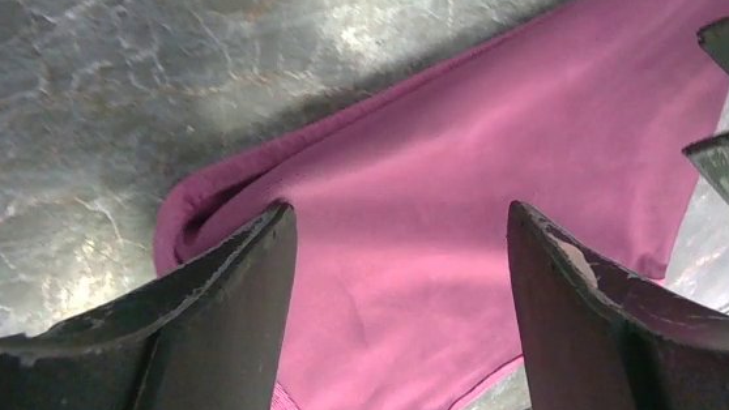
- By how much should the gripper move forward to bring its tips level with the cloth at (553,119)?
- 5.9 centimeters.
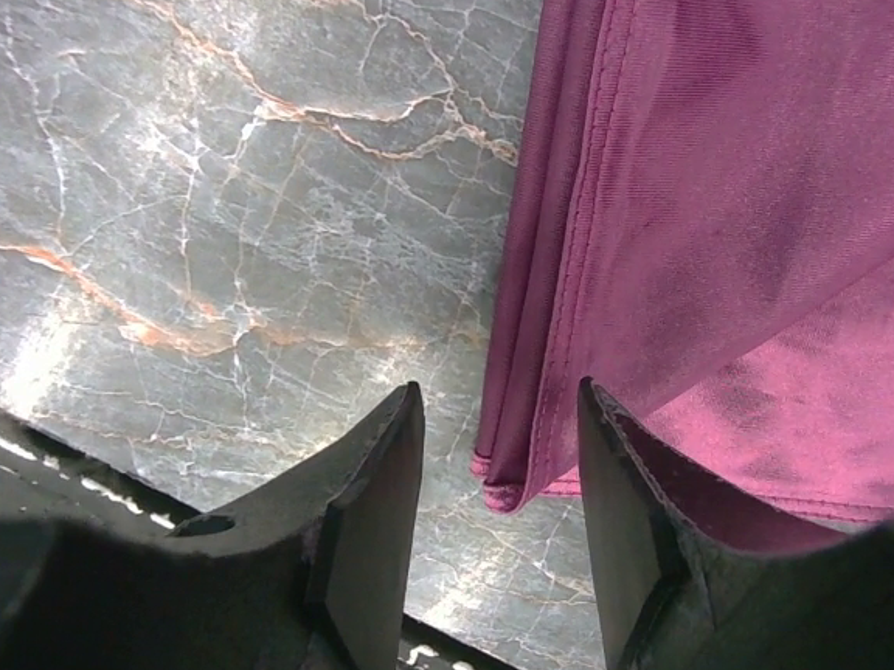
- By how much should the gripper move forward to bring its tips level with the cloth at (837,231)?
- 2.5 centimeters.
